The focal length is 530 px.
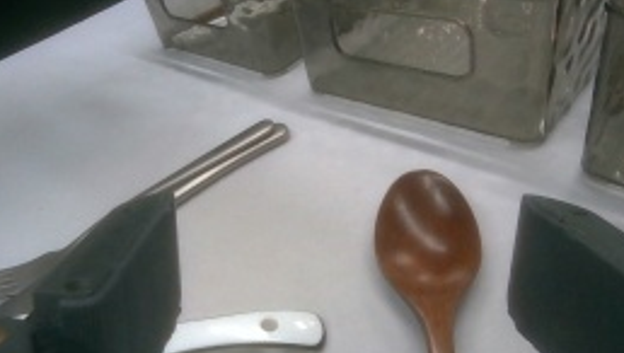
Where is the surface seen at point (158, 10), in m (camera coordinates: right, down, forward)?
(-0.124, -0.133, 0.424)

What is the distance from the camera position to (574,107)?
275 mm

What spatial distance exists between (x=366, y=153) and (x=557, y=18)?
0.109 metres

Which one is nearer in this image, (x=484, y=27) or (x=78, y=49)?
(x=484, y=27)

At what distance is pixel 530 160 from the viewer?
0.253 metres

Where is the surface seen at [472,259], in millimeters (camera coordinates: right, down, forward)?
(61, 32, 199)

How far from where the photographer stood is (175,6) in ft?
1.314

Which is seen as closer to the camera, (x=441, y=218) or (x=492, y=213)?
(x=441, y=218)

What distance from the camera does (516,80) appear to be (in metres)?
0.242

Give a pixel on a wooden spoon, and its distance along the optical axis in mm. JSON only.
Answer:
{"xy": [431, 252], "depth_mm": 201}

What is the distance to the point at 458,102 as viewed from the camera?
270 millimetres

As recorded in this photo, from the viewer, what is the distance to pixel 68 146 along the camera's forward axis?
0.350m

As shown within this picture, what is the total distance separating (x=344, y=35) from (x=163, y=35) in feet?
0.689

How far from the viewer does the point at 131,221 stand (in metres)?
0.086

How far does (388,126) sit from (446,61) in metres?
0.052

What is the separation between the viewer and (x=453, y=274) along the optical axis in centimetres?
19.4

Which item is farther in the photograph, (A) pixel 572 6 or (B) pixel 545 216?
(A) pixel 572 6

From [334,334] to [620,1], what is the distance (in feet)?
0.526
